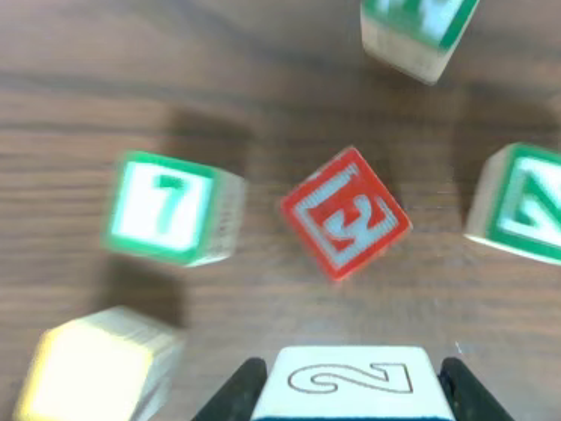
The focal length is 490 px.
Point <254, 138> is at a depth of 18.1 centimetres.
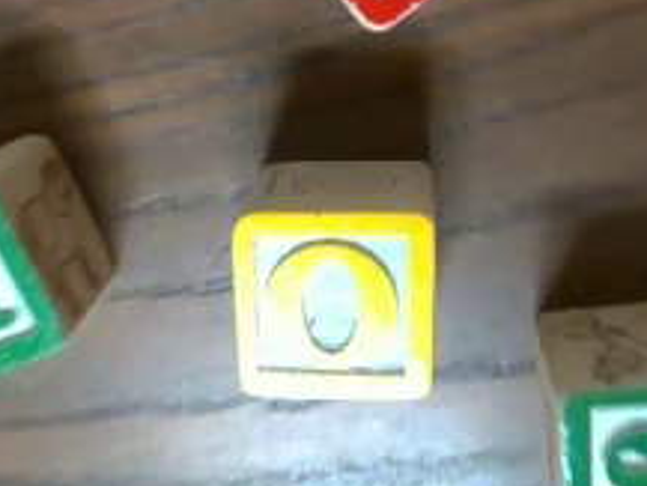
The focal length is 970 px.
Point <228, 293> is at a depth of 17.8 centimetres.
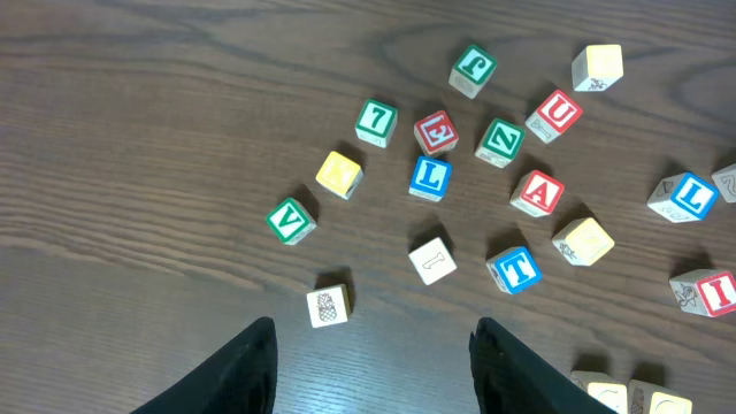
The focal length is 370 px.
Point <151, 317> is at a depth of 35.1 centimetres.
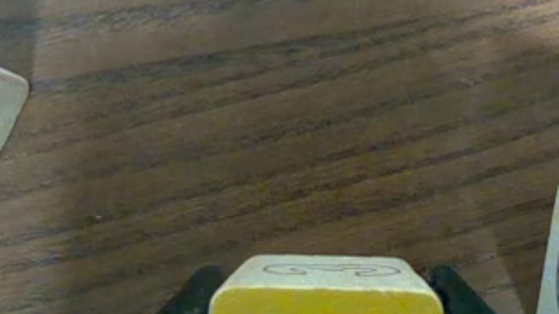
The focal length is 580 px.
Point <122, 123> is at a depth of 10.9 centimetres.
